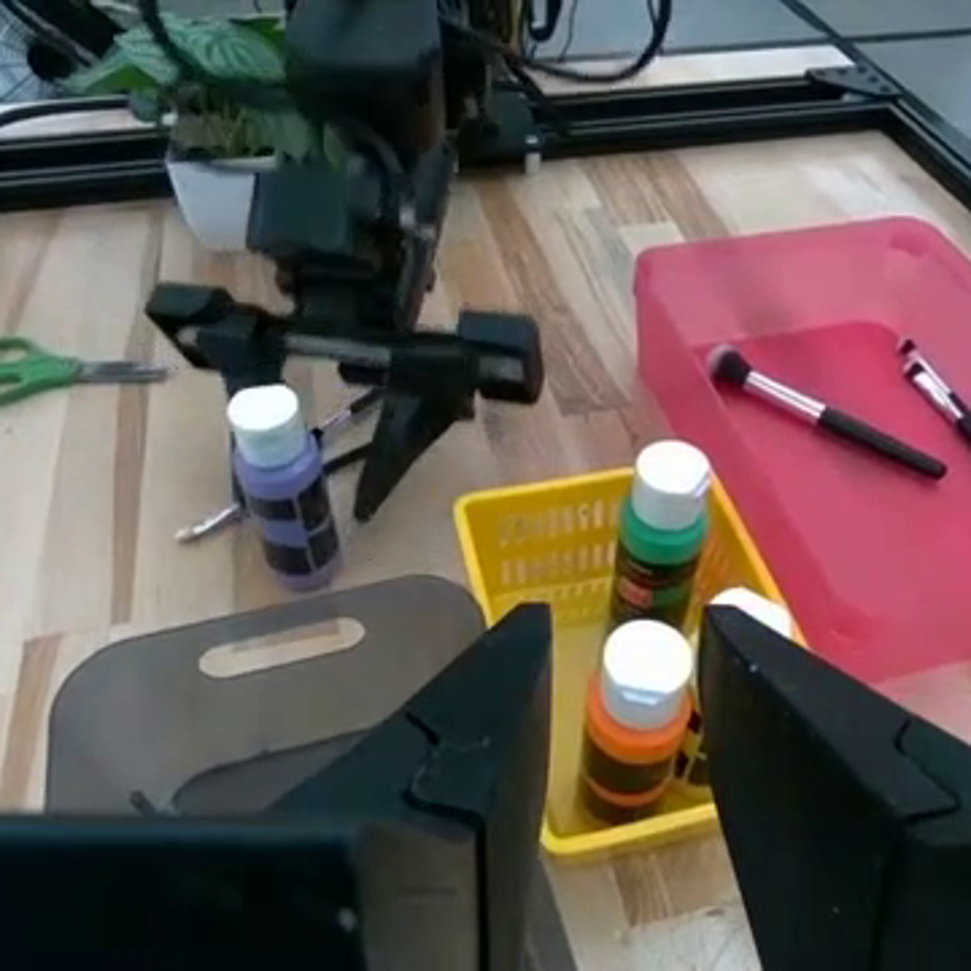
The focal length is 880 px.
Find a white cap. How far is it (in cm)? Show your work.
Location: (648, 662)
Edge pixels: (647, 621), (647, 729)
Apparent span = 729 - 621 = 108 px
True span: about 3.2 cm
Distance = focal length * true span / apparent span = 880 * 3.2 / 108 = 26.1 cm
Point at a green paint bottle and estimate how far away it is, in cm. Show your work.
Location: (662, 535)
Edge pixels: (618, 530), (701, 541)
Apparent span = sqrt((701 - 618)^2 + (541 - 530)^2) = 84 px
True span: about 3.1 cm
Distance = focal length * true span / apparent span = 880 * 3.1 / 84 = 32.5 cm
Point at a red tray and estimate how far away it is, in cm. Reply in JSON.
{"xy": [926, 575], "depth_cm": 42.0}
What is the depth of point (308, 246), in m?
0.351
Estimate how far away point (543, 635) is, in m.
0.095
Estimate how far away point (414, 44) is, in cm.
35.3
